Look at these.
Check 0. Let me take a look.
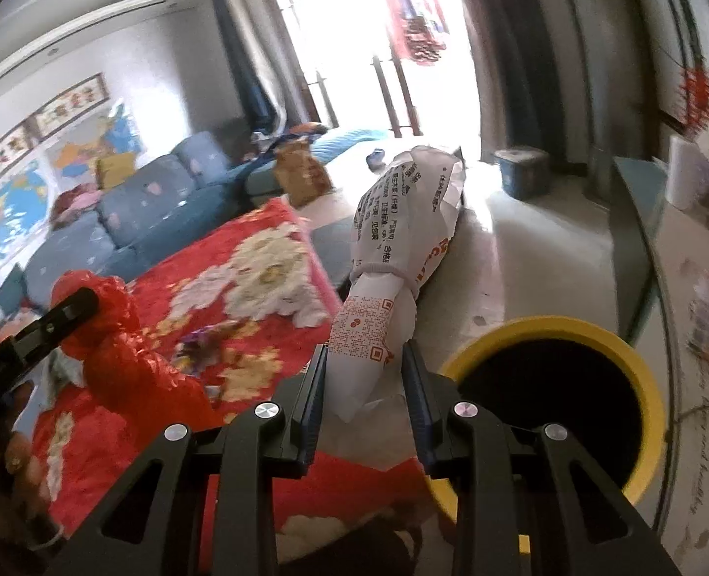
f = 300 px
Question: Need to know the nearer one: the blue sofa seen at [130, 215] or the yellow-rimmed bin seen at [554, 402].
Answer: The yellow-rimmed bin

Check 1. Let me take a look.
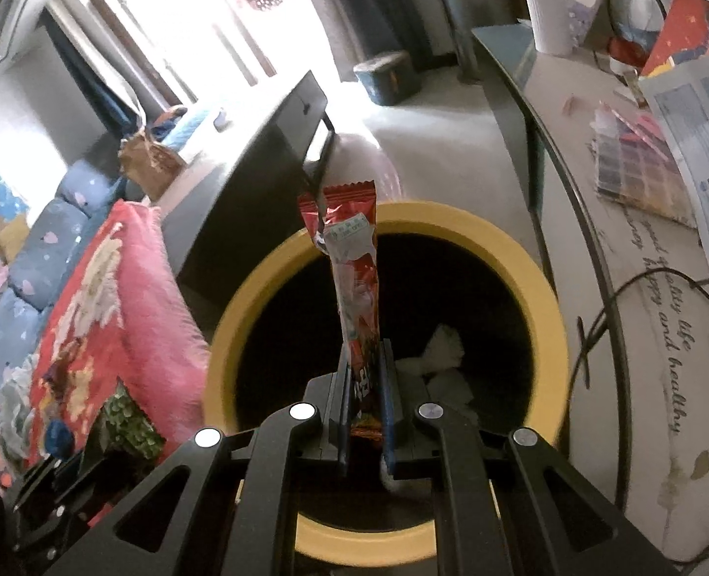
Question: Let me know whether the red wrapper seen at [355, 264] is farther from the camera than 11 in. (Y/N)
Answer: N

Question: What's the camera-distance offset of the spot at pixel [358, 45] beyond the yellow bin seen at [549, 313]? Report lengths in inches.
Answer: 48.1 in

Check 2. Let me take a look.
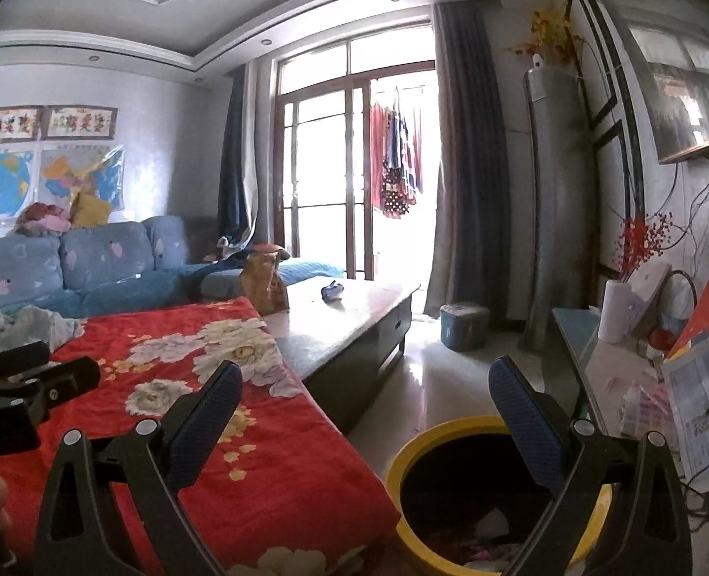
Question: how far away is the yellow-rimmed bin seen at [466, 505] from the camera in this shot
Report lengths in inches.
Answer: 14.6 in

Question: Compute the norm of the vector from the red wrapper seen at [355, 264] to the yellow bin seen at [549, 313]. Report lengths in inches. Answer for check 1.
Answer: 4.8 in

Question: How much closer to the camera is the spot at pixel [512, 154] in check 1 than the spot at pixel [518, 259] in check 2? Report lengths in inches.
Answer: 42.0 in

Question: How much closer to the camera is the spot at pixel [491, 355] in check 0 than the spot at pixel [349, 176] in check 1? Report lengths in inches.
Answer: 34.8 in

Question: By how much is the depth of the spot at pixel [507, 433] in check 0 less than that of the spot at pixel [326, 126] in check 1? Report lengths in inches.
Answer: 51.5 in

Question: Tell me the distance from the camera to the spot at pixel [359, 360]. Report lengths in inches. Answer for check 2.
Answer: 41.5 in

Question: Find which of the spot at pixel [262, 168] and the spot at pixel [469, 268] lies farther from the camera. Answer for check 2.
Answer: The spot at pixel [262, 168]

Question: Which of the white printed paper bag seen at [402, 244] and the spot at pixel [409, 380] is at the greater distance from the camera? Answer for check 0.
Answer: The white printed paper bag seen at [402, 244]

